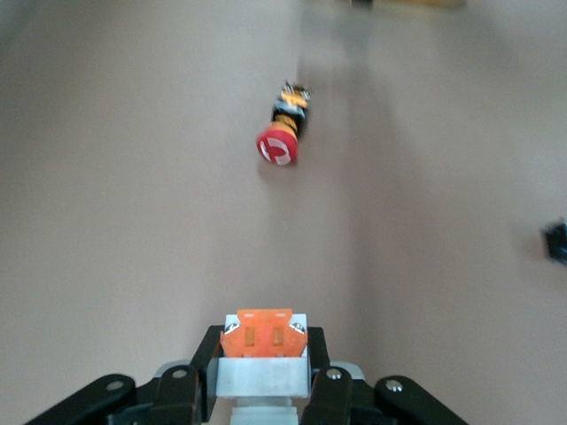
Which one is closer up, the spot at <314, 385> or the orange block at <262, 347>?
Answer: The spot at <314, 385> is the nearer one.
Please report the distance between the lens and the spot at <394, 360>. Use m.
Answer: The spot at <394, 360> sits about 0.261 metres away.
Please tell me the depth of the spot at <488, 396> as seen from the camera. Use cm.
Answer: Somewhere near 25.8 centimetres.
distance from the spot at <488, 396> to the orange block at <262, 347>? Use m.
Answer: About 0.220 metres.
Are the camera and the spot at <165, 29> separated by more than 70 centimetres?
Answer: No
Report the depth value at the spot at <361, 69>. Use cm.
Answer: It's 41.0 centimetres away.
